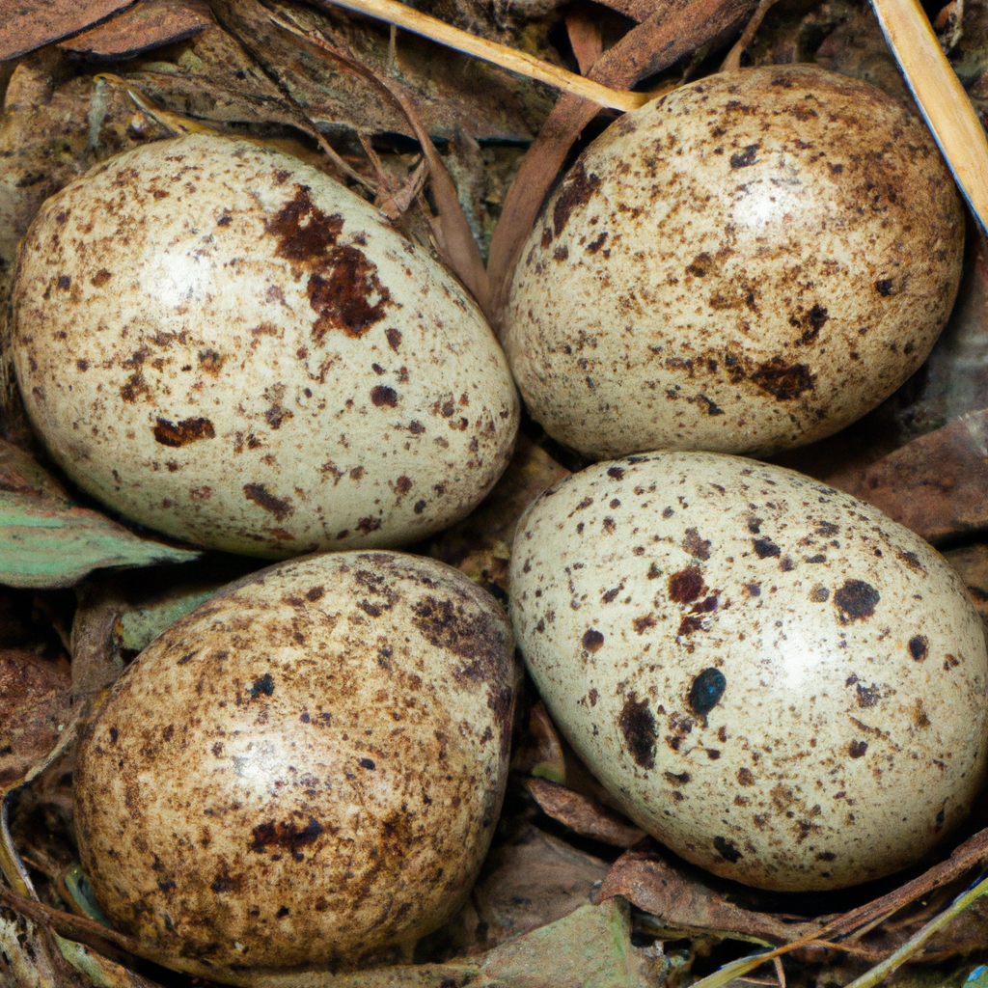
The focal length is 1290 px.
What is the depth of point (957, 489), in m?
0.086
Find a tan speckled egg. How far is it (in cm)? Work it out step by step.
Location: (254, 357)
Opposite edges: (21, 250), (503, 467)
Span in the image = sqrt((503 - 21)^2 + (467 - 250)^2) = 529 px
Physical span ≈ 3.3 cm
Distance from the camera = focal length * physical span / span in the image = 1290 * 3.3 / 529 = 8.0 cm
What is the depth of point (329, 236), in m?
0.081
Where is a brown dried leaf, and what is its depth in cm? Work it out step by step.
Location: (693, 900)
Opposite edges: (610, 870), (813, 934)
Span in the image = sqrt((813 - 610)^2 + (934 - 870)^2) = 213 px
Physical span ≈ 1.3 cm
Distance from the camera = focal length * physical span / span in the image = 1290 * 1.3 / 213 = 7.9 cm
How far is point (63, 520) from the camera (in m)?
0.086
